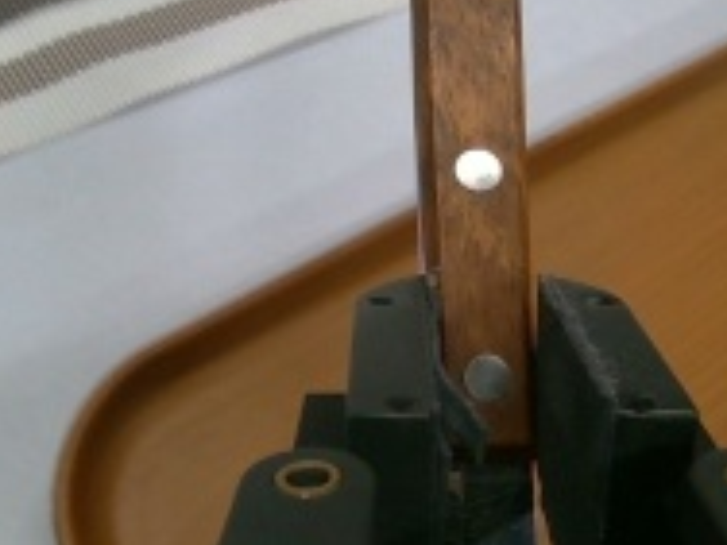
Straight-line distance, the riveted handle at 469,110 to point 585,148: 0.132 m.
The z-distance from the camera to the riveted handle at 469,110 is 0.104 m.
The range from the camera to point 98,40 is 0.221 m.
